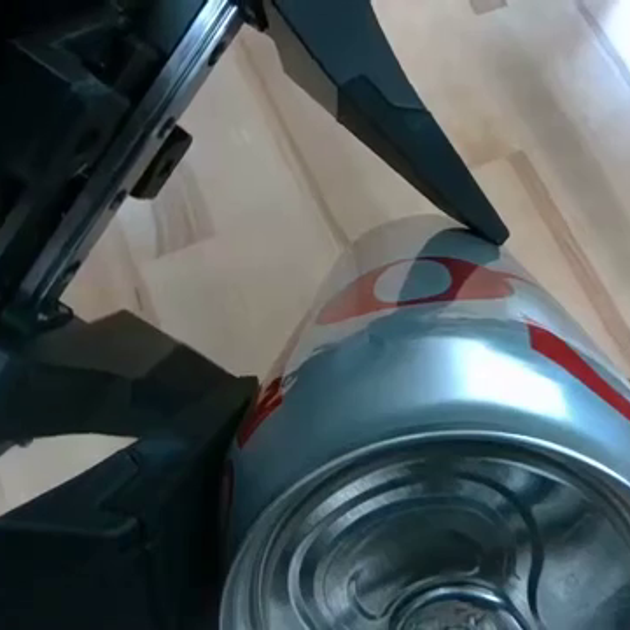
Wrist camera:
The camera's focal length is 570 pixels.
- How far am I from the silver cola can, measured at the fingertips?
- Approximately 4.4 centimetres
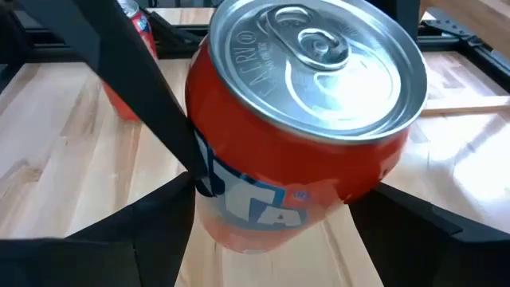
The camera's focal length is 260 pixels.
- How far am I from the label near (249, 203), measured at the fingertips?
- Approximately 3.3 centimetres
